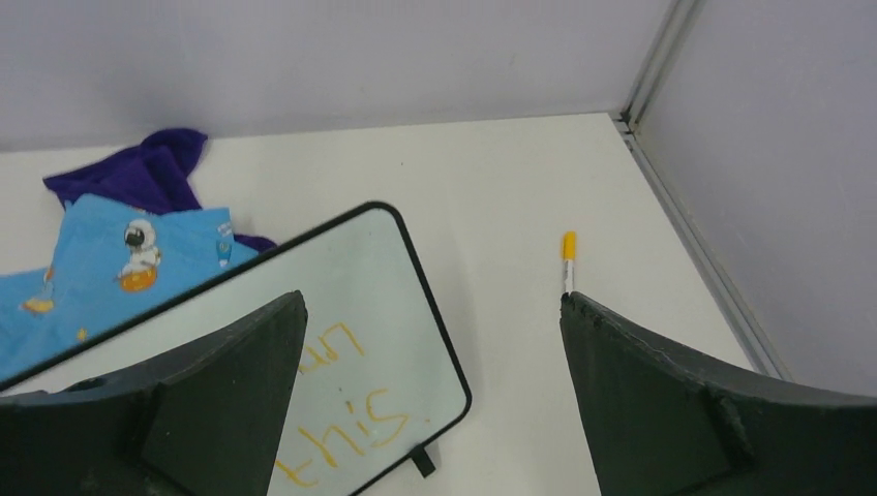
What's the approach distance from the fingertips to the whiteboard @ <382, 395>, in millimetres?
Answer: 47
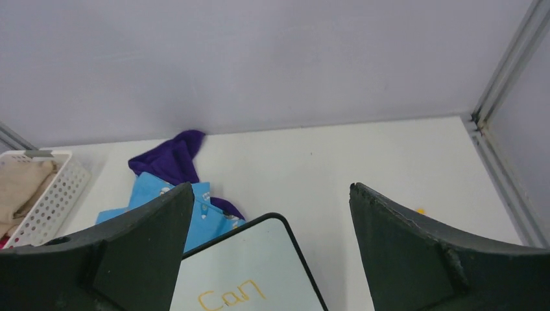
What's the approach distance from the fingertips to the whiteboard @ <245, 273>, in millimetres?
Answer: 20
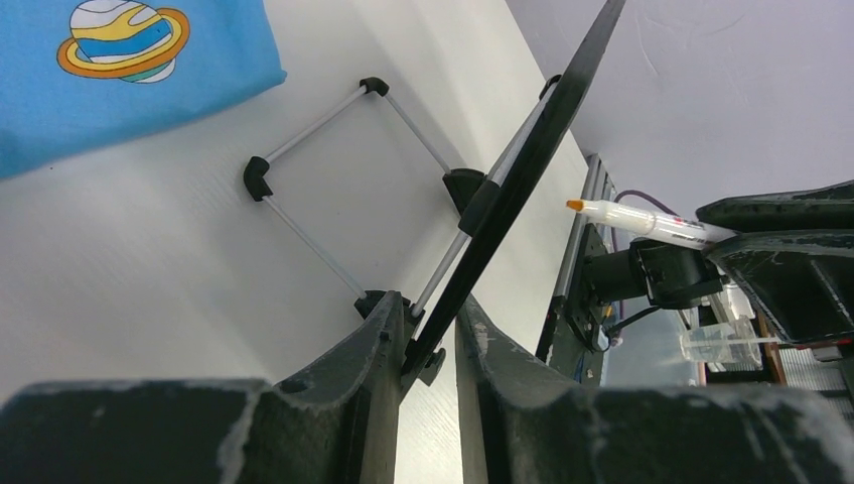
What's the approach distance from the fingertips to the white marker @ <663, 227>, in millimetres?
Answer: 17
